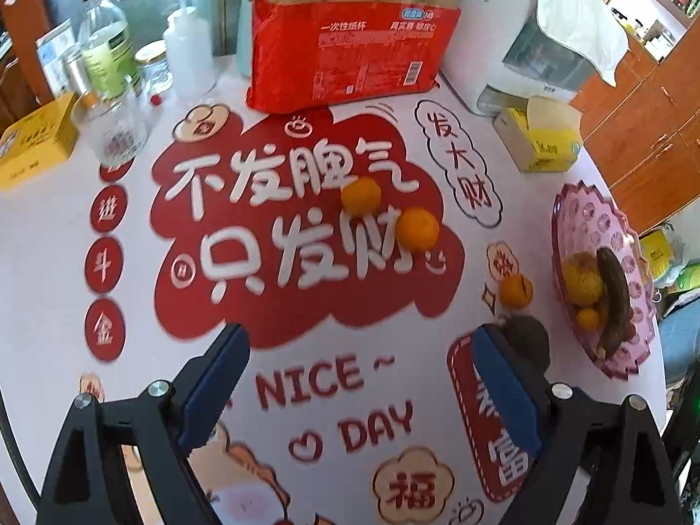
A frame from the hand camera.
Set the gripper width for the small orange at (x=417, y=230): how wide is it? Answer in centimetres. It measures about 4.4 cm.
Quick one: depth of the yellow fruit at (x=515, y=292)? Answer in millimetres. I'd say 288 mm.
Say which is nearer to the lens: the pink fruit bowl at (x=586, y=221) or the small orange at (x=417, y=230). That would be the small orange.
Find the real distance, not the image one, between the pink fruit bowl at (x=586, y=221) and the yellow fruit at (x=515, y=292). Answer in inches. Around 8.4 in.
